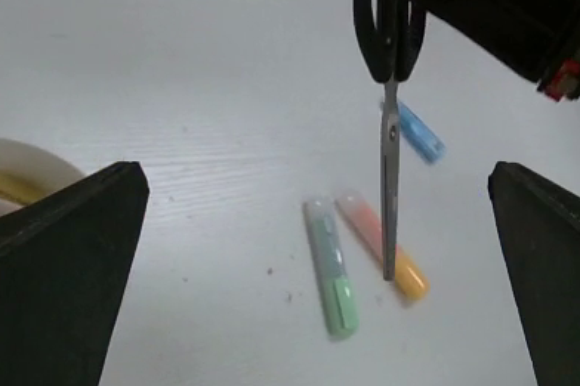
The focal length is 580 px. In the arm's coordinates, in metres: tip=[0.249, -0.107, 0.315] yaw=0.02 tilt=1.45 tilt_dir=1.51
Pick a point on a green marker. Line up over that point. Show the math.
Green marker: pixel (341, 312)
Going straight down, the gripper lands at: (82, 342)
Error right in the image ≈ 0.194 m
Error up in the image ≈ 0.037 m
Image right, in the arm's axes = (cos(yaw), sin(yaw)) = (cos(0.02), sin(0.02)) = (1.000, 0.020)
Image up, in the arm's axes = (-sin(yaw), cos(yaw)) = (-0.020, 1.000)
Move = error right · image right + error up · image up = 0.194 · (1.000, 0.020) + 0.037 · (-0.020, 1.000) = (0.193, 0.041) m
Target = tip + move = (0.249, -0.107) + (0.193, 0.041) = (0.442, -0.066) m
Distance to move = √(0.193² + 0.041²) = 0.197 m
Lined up already (within 0.02 m)? 0.197 ≥ 0.02, so no
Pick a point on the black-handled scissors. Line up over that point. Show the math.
Black-handled scissors: pixel (389, 34)
Going straight down, the gripper lands at: (82, 342)
Error right in the image ≈ 0.064 m
Error up in the image ≈ 0.102 m
Image right, in the arm's axes = (cos(yaw), sin(yaw)) = (cos(0.02), sin(0.02)) = (1.000, 0.020)
Image up, in the arm's axes = (-sin(yaw), cos(yaw)) = (-0.020, 1.000)
Move = error right · image right + error up · image up = 0.064 · (1.000, 0.020) + 0.102 · (-0.020, 1.000) = (0.062, 0.103) m
Target = tip + move = (0.249, -0.107) + (0.062, 0.103) = (0.311, -0.004) m
Distance to move = √(0.062² + 0.103²) = 0.120 m
Lined up already (within 0.02 m)? 0.120 ≥ 0.02, so no
